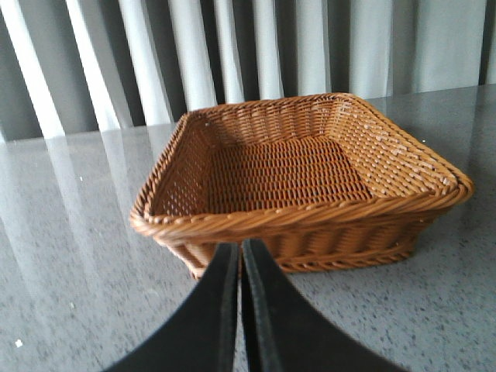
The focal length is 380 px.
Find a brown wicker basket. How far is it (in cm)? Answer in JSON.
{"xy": [294, 221], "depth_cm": 24.6}
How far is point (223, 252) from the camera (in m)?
0.10
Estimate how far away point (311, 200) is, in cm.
38.3
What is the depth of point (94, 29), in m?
0.69
